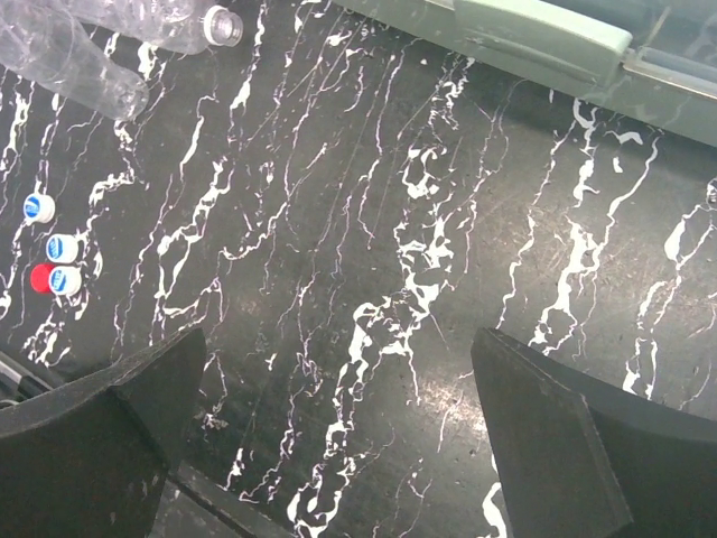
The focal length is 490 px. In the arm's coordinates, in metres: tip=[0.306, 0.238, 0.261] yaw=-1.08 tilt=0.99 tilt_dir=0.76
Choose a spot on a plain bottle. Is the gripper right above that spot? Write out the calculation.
Plain bottle: pixel (24, 33)
Where the gripper would land: (456, 317)
Gap right in the picture ≈ -0.292 m
Gap up in the picture ≈ 0.215 m
Picture right, in the arm's axes = (cos(yaw), sin(yaw)) = (cos(-1.08), sin(-1.08)) = (0.471, -0.882)
Picture up, in the arm's axes = (-sin(yaw), cos(yaw)) = (0.882, 0.471)
Move = gap right × picture right + gap up × picture up = -0.292 × (0.471, -0.882) + 0.215 × (0.882, 0.471) = (0.052, 0.359) m
Target = tip + move = (0.306, 0.238) + (0.052, 0.359) = (0.358, 0.597) m
Distance to move = √(0.052² + 0.359²) = 0.363 m
Lined up (within 0.02 m)? 0.363 ≥ 0.02, so no
